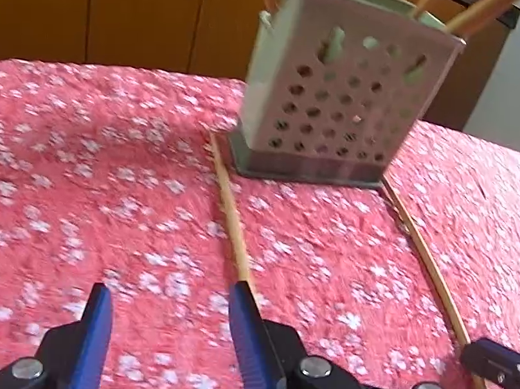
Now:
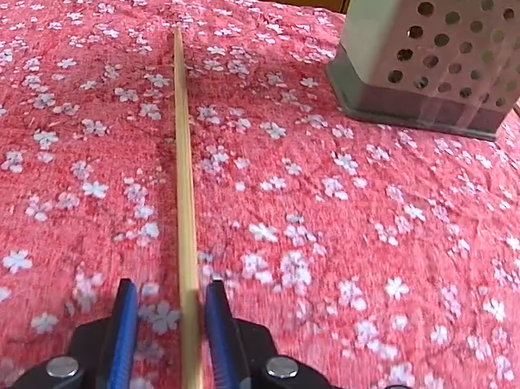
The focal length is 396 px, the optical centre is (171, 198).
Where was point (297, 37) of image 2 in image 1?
[209, 108]
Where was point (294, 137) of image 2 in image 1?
[190, 191]
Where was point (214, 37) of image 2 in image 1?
[139, 109]
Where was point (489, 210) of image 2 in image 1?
[356, 246]
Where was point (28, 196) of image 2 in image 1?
out of view
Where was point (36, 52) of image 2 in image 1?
out of view
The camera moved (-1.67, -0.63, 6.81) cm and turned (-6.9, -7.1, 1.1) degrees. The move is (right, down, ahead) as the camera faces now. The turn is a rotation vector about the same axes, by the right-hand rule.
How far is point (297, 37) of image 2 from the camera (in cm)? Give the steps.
In image 1: (209, 108)
Lens distortion: too large to triangulate
Depth ≈ 25.4 cm
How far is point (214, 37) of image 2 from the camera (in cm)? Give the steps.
In image 1: (139, 109)
Lens distortion: too large to triangulate
Depth ≈ 24.6 cm
